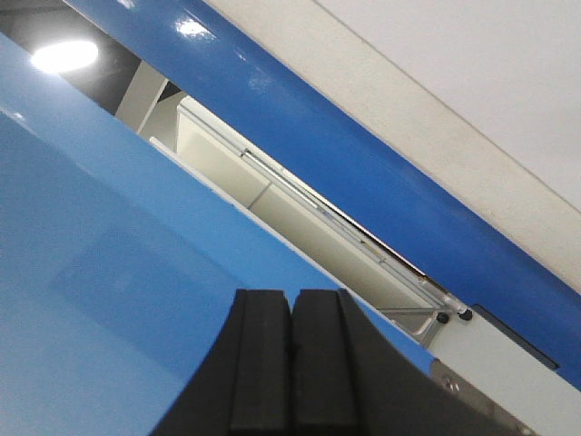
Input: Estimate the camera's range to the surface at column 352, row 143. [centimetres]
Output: 27 centimetres
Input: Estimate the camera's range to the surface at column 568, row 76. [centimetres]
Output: 20 centimetres
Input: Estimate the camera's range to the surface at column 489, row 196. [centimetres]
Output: 25 centimetres
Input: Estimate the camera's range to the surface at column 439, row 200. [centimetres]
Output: 26 centimetres
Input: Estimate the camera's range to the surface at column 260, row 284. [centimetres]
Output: 25 centimetres
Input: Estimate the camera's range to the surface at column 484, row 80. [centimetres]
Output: 22 centimetres
